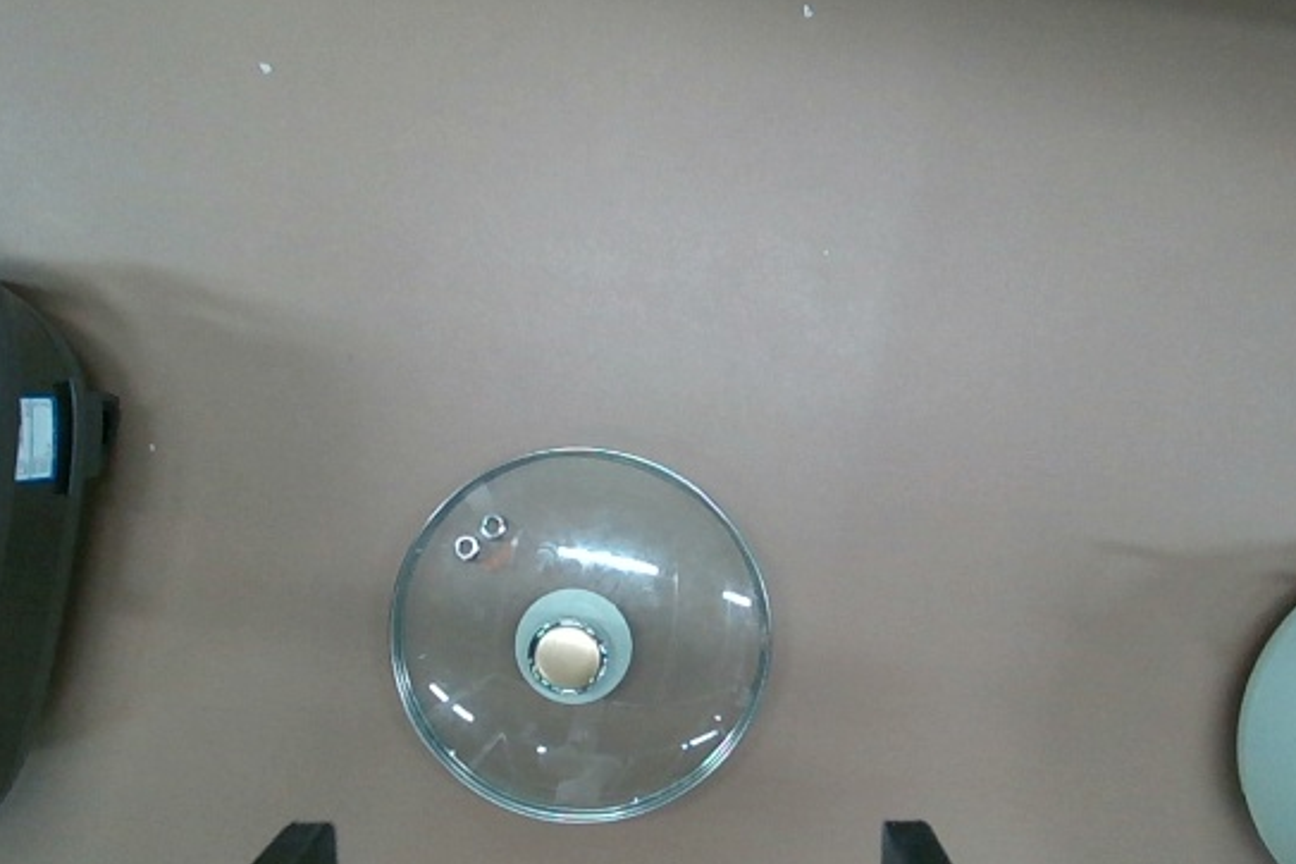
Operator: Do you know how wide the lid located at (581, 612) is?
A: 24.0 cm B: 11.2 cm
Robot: A
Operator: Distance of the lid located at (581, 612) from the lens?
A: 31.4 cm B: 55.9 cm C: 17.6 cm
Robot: B
